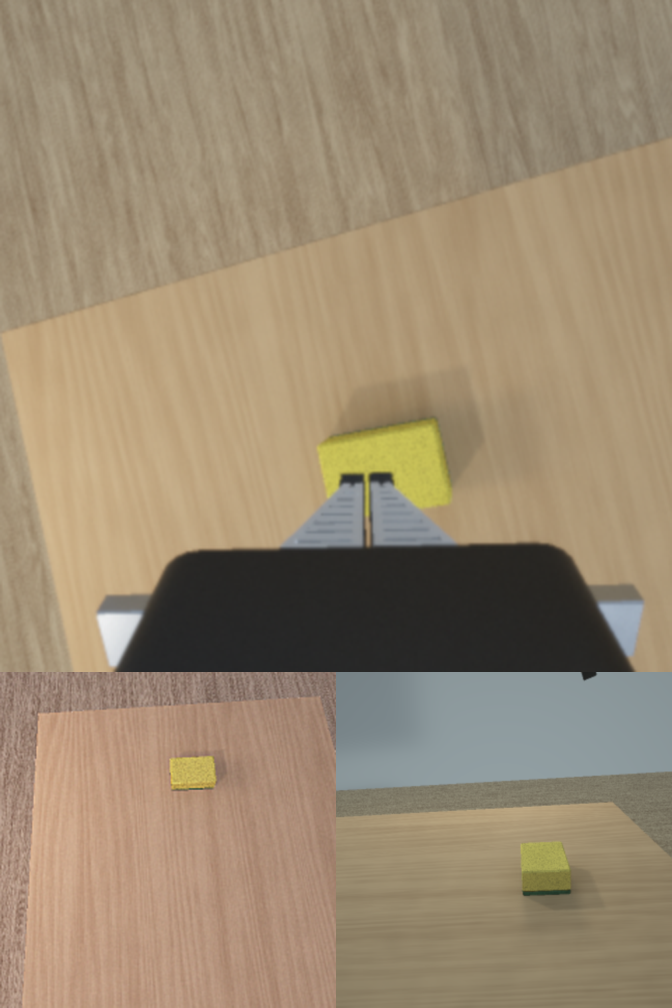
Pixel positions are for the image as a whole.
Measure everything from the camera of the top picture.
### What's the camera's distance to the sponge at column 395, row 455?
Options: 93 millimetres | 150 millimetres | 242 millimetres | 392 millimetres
392 millimetres

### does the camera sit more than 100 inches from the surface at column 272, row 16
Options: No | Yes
No

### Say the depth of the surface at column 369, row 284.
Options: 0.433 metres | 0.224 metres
0.433 metres

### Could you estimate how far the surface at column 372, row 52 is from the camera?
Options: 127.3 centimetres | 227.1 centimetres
127.3 centimetres

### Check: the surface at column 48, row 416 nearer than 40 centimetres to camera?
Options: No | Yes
No

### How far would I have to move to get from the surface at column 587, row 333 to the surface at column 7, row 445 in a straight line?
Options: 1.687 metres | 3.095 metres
1.687 metres

